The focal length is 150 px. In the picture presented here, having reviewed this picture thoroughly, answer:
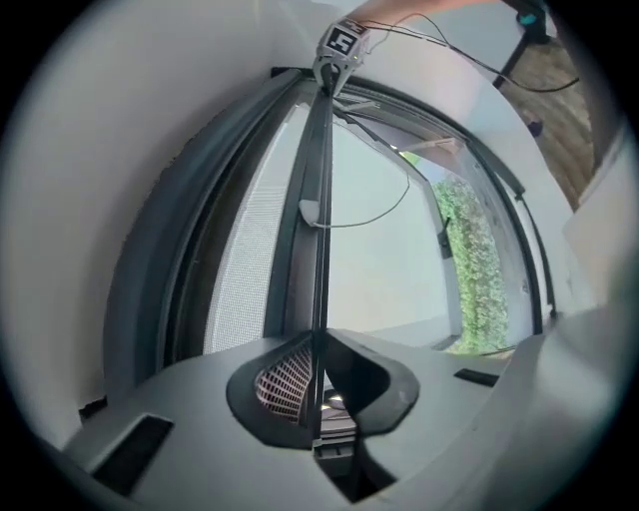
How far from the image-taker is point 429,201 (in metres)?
0.660

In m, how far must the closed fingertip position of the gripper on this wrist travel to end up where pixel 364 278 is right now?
0.226

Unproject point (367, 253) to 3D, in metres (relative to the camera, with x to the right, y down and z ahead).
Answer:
(0.112, -0.005, 0.343)

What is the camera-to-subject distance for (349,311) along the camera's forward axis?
10.89 inches

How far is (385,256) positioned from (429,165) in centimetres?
72.2

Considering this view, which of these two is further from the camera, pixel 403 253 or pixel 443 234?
pixel 443 234

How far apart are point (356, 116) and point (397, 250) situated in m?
0.562

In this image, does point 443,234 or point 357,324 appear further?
point 443,234

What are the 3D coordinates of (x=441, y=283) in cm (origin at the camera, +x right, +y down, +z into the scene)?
(50.1, 11.9, 51.6)

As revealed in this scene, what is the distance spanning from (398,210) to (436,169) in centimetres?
54.8

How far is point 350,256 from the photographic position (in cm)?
31.5

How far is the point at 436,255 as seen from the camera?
55.6 centimetres

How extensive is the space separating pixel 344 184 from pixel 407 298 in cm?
35.9

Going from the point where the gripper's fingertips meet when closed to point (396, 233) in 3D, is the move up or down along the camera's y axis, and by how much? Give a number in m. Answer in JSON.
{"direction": "up", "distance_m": 0.121}

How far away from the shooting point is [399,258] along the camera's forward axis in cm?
40.3

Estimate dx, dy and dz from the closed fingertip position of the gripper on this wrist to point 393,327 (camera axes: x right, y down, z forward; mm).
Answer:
(172, 124, 214)

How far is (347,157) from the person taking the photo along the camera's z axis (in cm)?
42.6

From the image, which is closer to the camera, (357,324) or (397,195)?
(357,324)

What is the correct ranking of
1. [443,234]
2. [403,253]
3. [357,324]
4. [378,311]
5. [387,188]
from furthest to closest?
1. [443,234]
2. [387,188]
3. [403,253]
4. [378,311]
5. [357,324]

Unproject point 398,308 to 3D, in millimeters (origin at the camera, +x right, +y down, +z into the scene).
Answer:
(202, 138, 349)

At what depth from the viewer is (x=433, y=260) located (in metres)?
0.523

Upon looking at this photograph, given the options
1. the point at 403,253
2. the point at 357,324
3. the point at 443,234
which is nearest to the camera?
the point at 357,324

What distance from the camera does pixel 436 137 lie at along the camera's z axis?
0.455 metres

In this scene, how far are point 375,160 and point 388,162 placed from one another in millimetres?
116

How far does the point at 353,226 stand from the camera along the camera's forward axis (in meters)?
0.346

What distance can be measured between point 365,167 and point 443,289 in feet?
1.879
